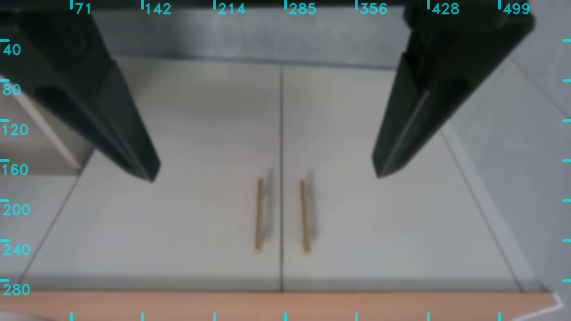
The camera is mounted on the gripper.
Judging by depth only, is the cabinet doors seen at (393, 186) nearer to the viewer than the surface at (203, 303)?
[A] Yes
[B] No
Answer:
B
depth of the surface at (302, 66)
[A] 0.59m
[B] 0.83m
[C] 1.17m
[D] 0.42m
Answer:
B
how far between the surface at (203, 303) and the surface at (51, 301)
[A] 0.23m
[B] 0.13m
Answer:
A
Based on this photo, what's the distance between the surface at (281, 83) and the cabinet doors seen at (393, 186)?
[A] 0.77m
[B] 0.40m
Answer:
B
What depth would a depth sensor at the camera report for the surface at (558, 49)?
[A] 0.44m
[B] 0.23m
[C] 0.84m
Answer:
A
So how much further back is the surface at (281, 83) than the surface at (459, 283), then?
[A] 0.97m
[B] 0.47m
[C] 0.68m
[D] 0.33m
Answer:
D
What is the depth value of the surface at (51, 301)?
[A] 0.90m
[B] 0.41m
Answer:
B
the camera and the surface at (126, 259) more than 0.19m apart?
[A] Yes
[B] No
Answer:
A
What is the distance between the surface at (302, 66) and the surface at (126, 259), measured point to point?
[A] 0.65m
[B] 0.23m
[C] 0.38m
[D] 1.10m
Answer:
A
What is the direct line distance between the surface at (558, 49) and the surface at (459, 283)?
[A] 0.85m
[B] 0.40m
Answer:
B
